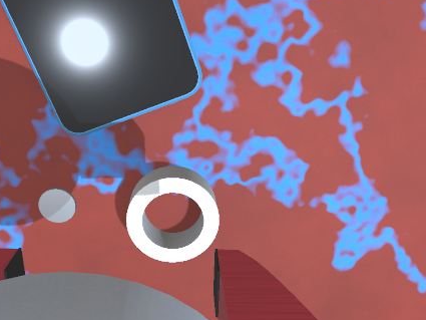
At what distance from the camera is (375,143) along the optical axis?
245 mm

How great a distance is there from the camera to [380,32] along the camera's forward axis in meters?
0.228

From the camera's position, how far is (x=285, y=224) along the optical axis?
0.839 feet

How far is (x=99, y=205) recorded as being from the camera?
0.798ft

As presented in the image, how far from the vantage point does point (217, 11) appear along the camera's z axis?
0.717ft
